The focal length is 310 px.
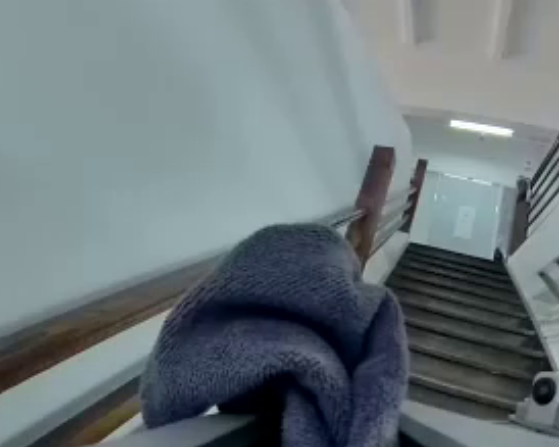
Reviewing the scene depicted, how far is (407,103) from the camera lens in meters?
4.65

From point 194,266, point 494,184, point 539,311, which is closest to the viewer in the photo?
point 194,266

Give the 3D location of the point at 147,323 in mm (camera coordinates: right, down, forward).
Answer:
(-299, 216, 662)

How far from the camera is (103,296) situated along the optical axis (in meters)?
0.50

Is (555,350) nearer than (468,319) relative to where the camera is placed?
Yes

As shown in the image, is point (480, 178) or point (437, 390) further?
point (480, 178)

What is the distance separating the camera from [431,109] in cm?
445.2

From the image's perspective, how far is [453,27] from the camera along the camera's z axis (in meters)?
4.08

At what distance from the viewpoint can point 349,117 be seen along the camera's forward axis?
1451mm

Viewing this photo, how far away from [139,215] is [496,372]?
1814 millimetres

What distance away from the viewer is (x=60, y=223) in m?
0.46

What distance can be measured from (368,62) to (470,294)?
1984 millimetres

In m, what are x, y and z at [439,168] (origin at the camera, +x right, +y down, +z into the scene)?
(3.463, -1.284, 6.144)

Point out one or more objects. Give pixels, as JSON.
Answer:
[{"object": "cloth", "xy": [292, 348]}]

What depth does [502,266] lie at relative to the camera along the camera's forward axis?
9.562 ft

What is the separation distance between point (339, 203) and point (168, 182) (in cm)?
107.8

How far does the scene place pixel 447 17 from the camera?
398.2cm

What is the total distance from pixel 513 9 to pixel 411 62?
1859mm
